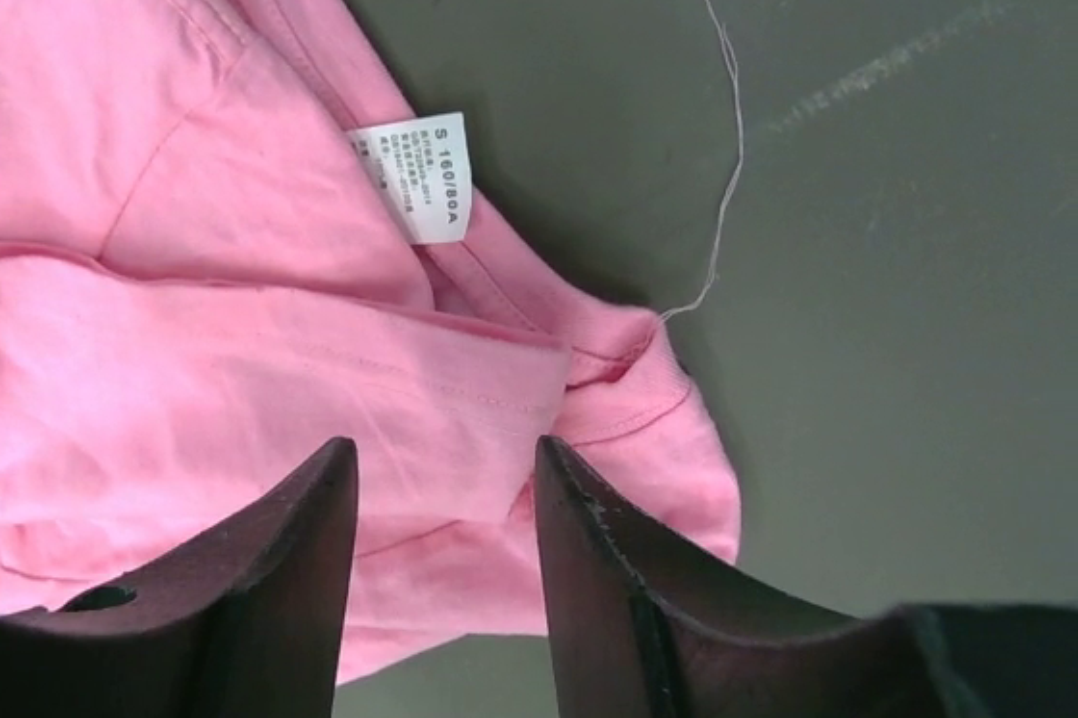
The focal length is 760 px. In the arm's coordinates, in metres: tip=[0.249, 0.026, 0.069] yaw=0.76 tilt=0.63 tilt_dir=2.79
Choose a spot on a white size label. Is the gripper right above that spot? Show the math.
White size label: at (420, 176)
Spot straight below the gripper: (501, 378)
Offset right in the image ~ -0.023 m
Offset up in the image ~ 0.048 m
Image right, in the arm's axes = (cos(yaw), sin(yaw)) = (cos(0.76), sin(0.76)) = (0.725, 0.689)
Image up, in the arm's axes = (-sin(yaw), cos(yaw)) = (-0.689, 0.725)
Move = offset right * image right + offset up * image up = -0.023 * (0.725, 0.689) + 0.048 * (-0.689, 0.725) = (-0.050, 0.019) m
Goal = tip + move = (0.249, 0.026) + (-0.050, 0.019) = (0.199, 0.045) m
Length of the move = sqrt((-0.050)**2 + 0.019**2) = 0.053 m
Lined up (within 0.02 m)? 0.053 >= 0.02, so no
